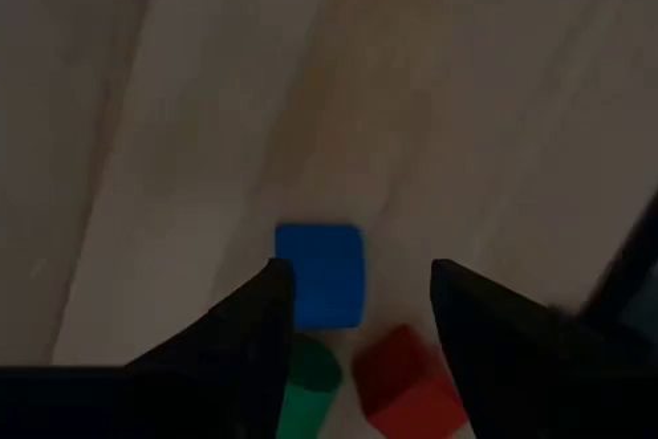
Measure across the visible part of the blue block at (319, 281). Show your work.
True span ≈ 3.5 cm
Opposite edges: (319, 224), (319, 328)
Span in pixels = 328 − 224 = 104 px
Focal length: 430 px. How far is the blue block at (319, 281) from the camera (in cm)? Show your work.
Distance = focal length × true span ÷ span in pixels = 430 × 3.5 ÷ 104 = 14.5 cm
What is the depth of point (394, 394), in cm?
15.2
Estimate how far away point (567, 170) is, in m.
0.164
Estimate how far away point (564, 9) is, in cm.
14.4
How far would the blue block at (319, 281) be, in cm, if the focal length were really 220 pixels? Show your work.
Distance = focal length × true span ÷ span in pixels = 220 × 3.5 ÷ 104 = 7.4 cm
